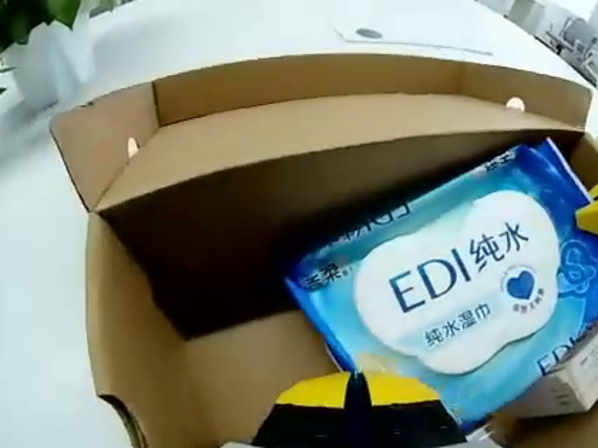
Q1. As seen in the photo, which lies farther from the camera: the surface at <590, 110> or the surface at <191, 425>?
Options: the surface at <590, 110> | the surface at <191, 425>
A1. the surface at <590, 110>

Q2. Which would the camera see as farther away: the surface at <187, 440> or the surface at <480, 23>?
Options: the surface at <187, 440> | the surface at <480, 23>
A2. the surface at <480, 23>

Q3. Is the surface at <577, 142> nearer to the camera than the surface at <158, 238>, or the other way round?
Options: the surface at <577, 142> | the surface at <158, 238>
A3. the surface at <158, 238>

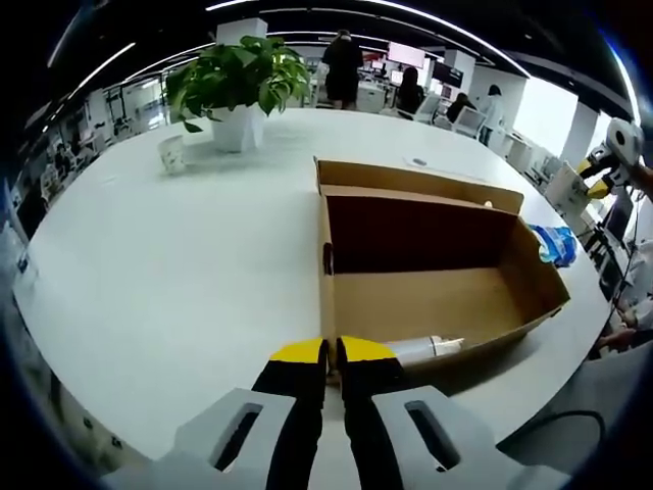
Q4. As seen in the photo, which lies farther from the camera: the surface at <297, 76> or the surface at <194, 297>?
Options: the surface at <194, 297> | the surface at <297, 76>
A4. the surface at <297, 76>

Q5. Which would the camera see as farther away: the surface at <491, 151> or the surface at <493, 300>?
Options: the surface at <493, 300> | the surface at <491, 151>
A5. the surface at <491, 151>

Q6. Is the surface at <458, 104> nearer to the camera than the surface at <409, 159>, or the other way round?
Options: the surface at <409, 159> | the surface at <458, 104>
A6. the surface at <409, 159>

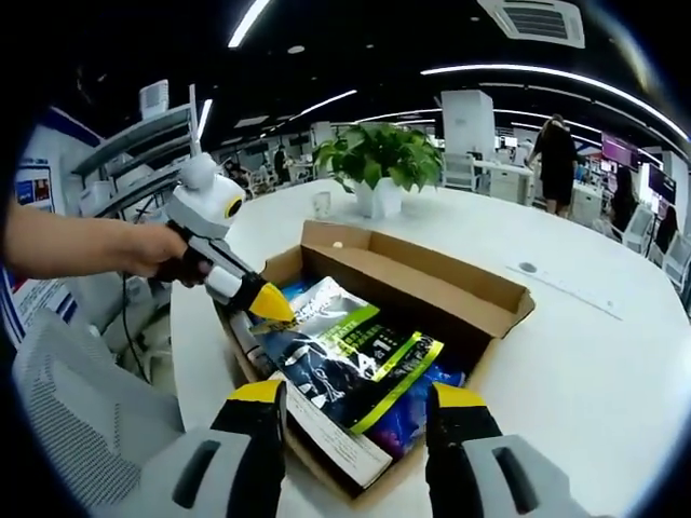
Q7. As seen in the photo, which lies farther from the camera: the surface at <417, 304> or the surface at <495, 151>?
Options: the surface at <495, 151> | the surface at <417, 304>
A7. the surface at <495, 151>

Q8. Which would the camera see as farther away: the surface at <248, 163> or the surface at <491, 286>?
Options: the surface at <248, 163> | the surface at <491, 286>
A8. the surface at <248, 163>

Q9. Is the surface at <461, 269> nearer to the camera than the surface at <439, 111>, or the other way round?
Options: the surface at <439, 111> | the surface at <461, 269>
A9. the surface at <461, 269>

